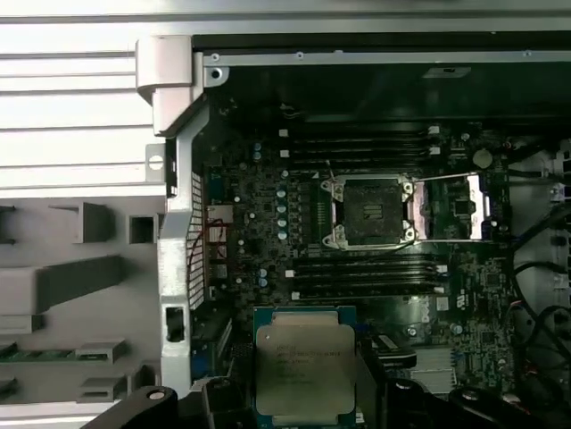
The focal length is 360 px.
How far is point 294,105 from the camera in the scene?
1.004ft

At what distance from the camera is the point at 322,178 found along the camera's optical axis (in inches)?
14.06

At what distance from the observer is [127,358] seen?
0.36 meters

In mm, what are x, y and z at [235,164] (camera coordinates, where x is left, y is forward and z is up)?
(48, 356, 53)

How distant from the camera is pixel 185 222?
21.1 centimetres

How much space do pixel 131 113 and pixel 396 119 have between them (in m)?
0.28

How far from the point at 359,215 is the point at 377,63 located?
0.17m

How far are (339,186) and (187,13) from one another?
0.25m

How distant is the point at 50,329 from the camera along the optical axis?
0.36 m

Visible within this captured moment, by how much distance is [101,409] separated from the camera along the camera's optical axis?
361 millimetres

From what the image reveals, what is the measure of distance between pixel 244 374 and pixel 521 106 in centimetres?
34.8

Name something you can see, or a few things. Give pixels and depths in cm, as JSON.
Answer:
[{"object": "cpu", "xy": [303, 368], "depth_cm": 15.0}]

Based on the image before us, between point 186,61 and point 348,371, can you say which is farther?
point 186,61

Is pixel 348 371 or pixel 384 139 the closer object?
pixel 348 371

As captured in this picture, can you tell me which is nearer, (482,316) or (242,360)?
(242,360)

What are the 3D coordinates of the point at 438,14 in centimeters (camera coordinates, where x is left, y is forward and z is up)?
(-17.3, 39.1, 22.7)

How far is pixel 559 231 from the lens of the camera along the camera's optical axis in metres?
0.37

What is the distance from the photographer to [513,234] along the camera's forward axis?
37.4 cm
